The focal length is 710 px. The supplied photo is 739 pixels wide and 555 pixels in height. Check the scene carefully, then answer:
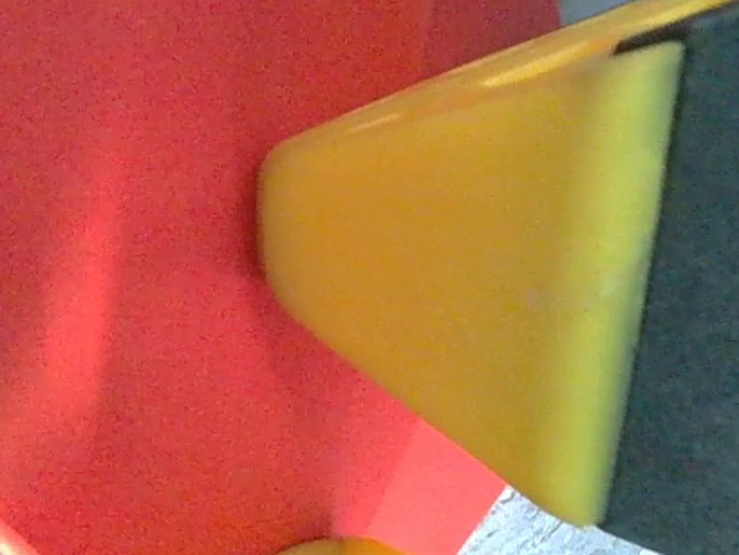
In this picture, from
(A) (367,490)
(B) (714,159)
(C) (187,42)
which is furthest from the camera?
(A) (367,490)

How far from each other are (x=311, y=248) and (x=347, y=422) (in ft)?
0.102

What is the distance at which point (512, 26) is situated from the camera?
9.9cm

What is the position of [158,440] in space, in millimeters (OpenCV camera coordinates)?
(-22, 17, 71)

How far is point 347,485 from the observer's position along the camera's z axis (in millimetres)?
91

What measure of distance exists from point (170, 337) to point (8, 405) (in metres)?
0.017

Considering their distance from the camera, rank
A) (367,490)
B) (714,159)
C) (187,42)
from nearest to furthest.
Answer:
(714,159) < (187,42) < (367,490)

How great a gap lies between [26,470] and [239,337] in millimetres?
25

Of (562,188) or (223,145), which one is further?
(223,145)

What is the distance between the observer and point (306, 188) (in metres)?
0.065

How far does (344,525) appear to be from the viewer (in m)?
0.092

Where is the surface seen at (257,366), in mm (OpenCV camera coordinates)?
(-12, 10, 78)

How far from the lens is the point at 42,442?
0.062 m

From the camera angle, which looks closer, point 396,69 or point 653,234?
point 653,234

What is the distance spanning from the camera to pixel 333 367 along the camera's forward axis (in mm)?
86

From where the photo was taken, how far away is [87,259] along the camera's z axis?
2.45 inches

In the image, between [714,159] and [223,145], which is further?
[223,145]

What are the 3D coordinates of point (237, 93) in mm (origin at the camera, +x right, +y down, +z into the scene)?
(-13, -18, 71)

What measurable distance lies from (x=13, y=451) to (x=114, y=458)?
1.0cm

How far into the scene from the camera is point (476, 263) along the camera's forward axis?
0.177ft

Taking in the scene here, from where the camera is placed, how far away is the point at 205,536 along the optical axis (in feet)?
0.251

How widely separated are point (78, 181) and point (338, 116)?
27 millimetres
